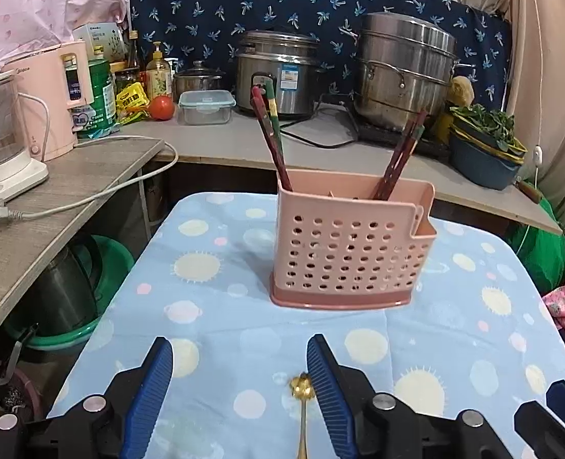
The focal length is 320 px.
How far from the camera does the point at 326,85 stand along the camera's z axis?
1.107 meters

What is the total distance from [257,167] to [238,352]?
1.364 ft

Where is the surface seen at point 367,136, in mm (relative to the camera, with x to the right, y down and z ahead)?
(229, -247, 796)

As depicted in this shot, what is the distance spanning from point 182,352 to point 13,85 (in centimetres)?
55.0

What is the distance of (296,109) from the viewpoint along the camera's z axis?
2.879ft

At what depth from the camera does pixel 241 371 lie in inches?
11.32

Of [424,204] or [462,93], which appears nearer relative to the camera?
[424,204]

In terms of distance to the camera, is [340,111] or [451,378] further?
[340,111]

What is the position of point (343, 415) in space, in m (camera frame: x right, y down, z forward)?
(0.018, 0.050, 0.075)

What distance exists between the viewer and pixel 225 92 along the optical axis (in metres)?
0.881

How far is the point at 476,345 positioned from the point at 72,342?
2.091ft

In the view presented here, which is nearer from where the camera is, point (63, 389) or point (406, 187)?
point (63, 389)

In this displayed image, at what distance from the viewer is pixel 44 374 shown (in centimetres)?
46.2

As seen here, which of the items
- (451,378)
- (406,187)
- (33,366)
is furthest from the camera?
(33,366)

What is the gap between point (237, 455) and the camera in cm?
21.4

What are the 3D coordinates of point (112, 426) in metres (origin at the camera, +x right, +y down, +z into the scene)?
(-0.042, 0.050, 0.060)

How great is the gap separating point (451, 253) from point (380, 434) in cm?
50.7

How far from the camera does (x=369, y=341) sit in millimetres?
331

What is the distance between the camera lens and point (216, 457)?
210mm

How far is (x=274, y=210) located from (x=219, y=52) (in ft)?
2.763

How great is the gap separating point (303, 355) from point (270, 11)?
3.589ft

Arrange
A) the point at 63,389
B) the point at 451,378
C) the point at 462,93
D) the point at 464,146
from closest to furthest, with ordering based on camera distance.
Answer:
the point at 63,389 < the point at 451,378 < the point at 464,146 < the point at 462,93

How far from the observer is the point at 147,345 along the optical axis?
0.965 ft
